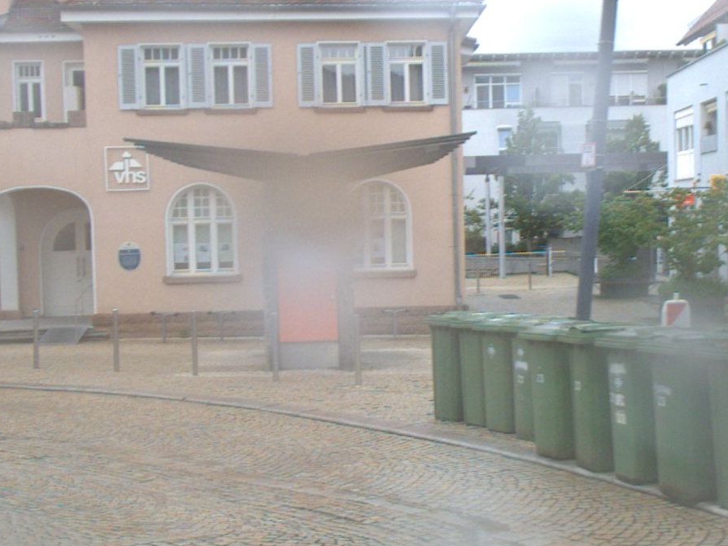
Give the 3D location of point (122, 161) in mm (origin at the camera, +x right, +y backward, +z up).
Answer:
(-5444, -30116, 2400)

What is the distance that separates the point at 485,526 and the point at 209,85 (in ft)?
73.5

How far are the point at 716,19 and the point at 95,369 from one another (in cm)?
2939

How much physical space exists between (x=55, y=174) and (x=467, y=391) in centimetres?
1892

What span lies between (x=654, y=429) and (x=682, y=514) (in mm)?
824

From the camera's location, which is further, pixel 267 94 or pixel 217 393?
pixel 267 94

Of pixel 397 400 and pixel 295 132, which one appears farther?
pixel 295 132

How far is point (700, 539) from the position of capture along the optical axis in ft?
25.3

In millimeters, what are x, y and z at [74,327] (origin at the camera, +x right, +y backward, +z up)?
(-6791, -31376, -1229)

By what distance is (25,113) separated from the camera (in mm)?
33511

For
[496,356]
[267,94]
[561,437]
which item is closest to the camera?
[561,437]

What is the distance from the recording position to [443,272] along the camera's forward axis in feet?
99.5

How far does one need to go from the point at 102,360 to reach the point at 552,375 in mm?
15318

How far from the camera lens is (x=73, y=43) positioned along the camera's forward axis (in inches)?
1282

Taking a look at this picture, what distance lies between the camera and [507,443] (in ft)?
38.7

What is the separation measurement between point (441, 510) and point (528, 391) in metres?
2.60

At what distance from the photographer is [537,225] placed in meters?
73.2

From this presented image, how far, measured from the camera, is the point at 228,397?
16.7 m

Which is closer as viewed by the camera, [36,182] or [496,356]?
[496,356]

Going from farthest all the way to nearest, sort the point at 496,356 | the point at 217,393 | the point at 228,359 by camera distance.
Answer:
the point at 228,359 > the point at 217,393 > the point at 496,356

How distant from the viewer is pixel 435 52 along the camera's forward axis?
98.5ft

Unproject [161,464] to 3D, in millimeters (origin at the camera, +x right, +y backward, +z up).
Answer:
(-1887, -12389, -1711)

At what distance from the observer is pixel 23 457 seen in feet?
43.8
